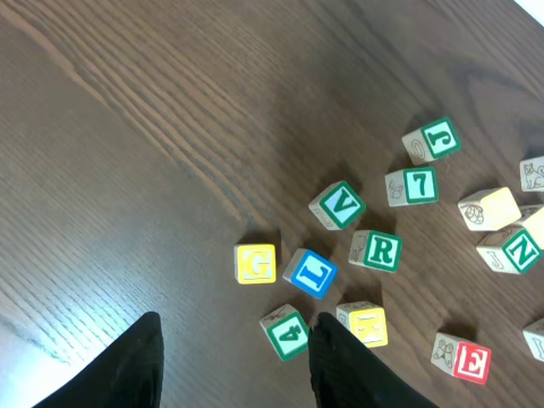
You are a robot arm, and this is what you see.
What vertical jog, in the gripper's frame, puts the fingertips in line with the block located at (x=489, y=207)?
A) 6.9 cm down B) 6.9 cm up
A
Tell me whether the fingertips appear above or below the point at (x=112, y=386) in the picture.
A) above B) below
A
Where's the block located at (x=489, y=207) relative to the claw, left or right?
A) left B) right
B
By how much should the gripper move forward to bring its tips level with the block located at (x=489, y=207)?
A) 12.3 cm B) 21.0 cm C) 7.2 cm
B
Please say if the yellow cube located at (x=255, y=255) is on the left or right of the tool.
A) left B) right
B
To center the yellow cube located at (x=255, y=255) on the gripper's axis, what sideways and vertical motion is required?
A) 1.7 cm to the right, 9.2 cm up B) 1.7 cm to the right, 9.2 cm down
B
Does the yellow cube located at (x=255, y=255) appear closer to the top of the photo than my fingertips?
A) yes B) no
A
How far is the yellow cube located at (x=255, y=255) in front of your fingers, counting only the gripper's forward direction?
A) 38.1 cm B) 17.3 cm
B
